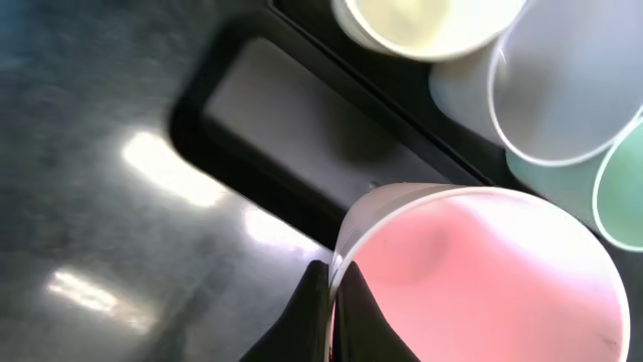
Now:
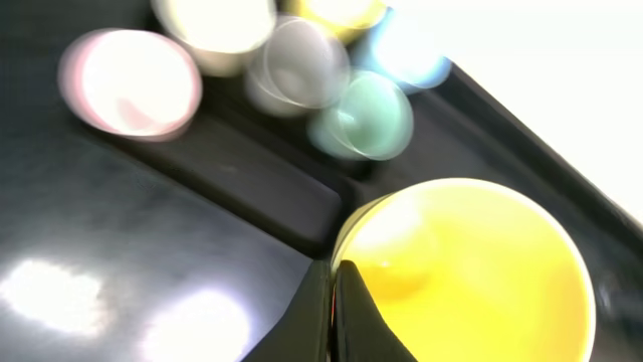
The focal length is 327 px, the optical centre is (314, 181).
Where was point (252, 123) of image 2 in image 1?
[410, 122]
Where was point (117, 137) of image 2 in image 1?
[226, 142]
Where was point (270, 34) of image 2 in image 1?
[515, 13]
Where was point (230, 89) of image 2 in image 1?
[385, 70]
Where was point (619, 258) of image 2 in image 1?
out of view
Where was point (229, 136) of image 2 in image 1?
[375, 142]
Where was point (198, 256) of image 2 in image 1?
hidden
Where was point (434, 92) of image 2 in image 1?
out of view
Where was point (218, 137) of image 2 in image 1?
[359, 143]
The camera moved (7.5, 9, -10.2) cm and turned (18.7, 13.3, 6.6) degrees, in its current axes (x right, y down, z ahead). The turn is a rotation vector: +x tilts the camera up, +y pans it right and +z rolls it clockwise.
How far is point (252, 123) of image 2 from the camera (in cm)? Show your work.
Same point in image 1: (410, 122)
Lens distortion: small
With the camera's turn undone = (410, 122) rotated by (-18.7, -13.3, -6.6) degrees = (330, 224)
Shift in y = 224 − 123 = 101 px
Pixels from centre = 224 − 181 = 43 px
Depth = (focal length × move down − pixels from centre × move ahead) ÷ shift = (327 × 9 − 43 × (-10.2)) ÷ 101 = (2943 − (-438.6)) ÷ 101 = 3381.6 ÷ 101 = 33.5 cm
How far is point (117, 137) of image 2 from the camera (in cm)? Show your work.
Same point in image 1: (226, 142)
Lens distortion: small
With the camera's turn undone = (226, 142) rotated by (-18.7, -13.3, -6.6) degrees = (136, 268)
Shift in y = 268 − 137 = 131 px
Pixels from centre = 268 − 181 = 87 px
Depth = (focal length × move down − pixels from centre × move ahead) ÷ shift = (327 × 9 − 87 × (-10.2)) ÷ 131 = (2943 − (-887.4)) ÷ 131 = 3830.4 ÷ 131 = 29.2 cm
